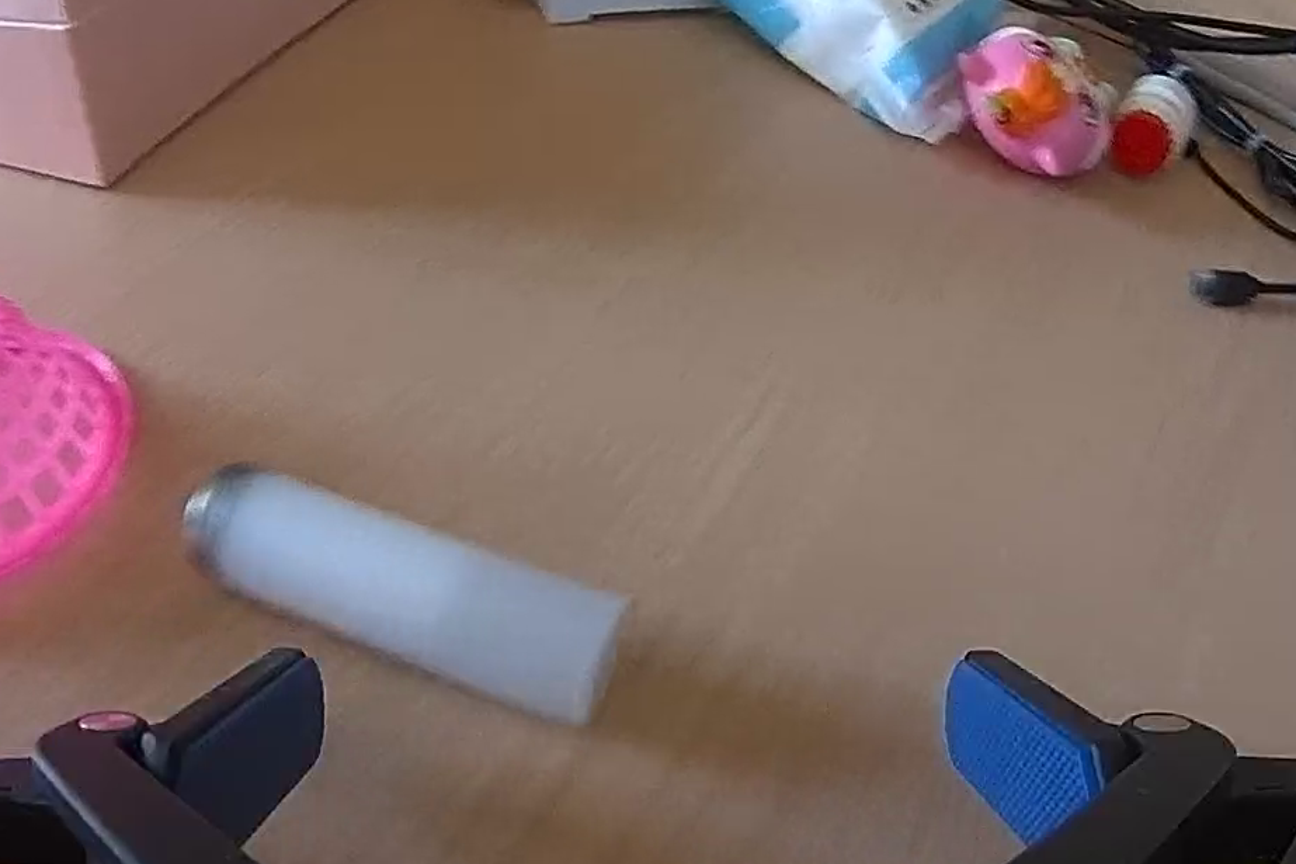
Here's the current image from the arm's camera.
Q1. If someone accidentally deleted half the image and the white tube near (x=407, y=592) survived, which half went, right or left?
A) right
B) left
A1. A

Q2. If a tool sweeps the pink duck toy near (x=1032, y=107) leftward in the camera image, does the pink duck toy near (x=1032, y=107) get closer to the white tube near (x=407, y=592)?
A) yes
B) no
A2. A

Q3. If pixel size alone were used to judge real size, would that method overestimate or underestimate the white tube near (x=407, y=592) relative to the pink duck toy near (x=1032, y=107)?
A) overestimate
B) underestimate
A3. A

Q4. If a photographer sorted just the white tube near (x=407, y=592) and the pink duck toy near (x=1032, y=107) into near and far layers, would the white tube near (x=407, y=592) go in the foreground or the background?
A) the foreground
B) the background
A4. A

Q5. With a dark bar growing down from the image's top, would the white tube near (x=407, y=592) stay uncovered longer than the pink duck toy near (x=1032, y=107)?
A) yes
B) no
A5. A

